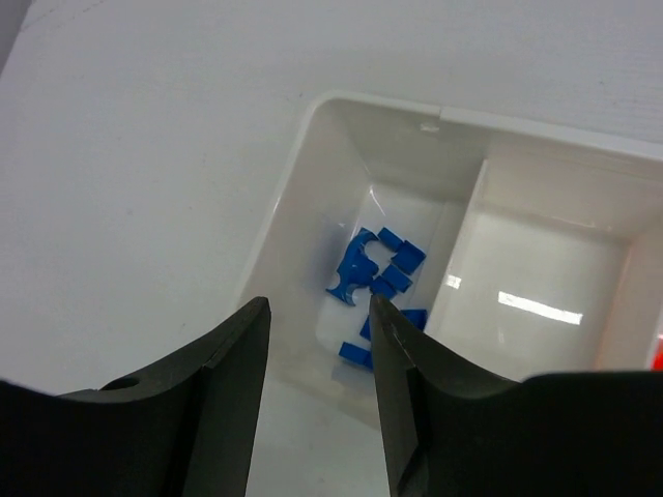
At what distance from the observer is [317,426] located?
266 mm

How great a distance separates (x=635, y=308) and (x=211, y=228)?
0.276m

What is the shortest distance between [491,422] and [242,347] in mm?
71

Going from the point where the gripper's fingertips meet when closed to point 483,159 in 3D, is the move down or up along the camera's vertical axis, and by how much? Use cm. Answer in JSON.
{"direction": "up", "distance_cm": 6.5}

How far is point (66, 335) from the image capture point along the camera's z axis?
1.130 feet

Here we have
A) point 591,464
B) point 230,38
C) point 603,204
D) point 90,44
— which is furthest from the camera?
point 90,44

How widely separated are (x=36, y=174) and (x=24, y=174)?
0.018m

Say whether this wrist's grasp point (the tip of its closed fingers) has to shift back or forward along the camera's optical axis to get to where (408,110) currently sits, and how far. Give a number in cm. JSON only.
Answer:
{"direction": "forward", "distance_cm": 4.2}

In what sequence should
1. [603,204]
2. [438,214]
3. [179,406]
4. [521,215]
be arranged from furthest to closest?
[438,214]
[521,215]
[603,204]
[179,406]

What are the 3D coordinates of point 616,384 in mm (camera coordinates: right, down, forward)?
(23, 11, 33)

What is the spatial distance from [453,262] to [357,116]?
0.106 meters

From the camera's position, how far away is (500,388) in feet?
0.203

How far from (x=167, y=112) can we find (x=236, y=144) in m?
0.085

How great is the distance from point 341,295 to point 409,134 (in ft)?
0.353

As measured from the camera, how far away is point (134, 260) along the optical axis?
33.9cm

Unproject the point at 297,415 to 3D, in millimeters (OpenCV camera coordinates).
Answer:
(-24, 109, 271)

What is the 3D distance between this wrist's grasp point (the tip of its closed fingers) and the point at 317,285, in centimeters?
11.5

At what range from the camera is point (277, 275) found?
22.0 cm

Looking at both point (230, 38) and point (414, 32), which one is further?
point (230, 38)

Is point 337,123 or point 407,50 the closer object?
point 337,123

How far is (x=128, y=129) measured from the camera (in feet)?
1.221

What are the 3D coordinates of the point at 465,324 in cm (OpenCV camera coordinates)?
(8.0, 4.4, 24.7)

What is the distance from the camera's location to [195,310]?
0.312 m

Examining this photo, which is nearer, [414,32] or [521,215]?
[521,215]

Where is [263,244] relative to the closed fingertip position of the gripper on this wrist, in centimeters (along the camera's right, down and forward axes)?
(-2.9, -2.2, 5.2)

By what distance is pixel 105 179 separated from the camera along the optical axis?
0.369m

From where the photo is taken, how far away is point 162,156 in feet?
1.160
